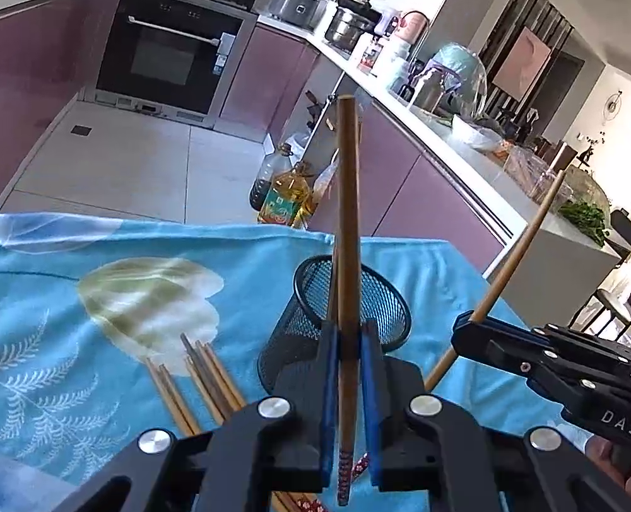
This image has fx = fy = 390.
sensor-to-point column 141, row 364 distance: 25.8 centimetres
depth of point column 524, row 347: 16.6 centimetres
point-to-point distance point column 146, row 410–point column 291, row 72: 230.9 centimetres
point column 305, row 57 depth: 206.3 centimetres
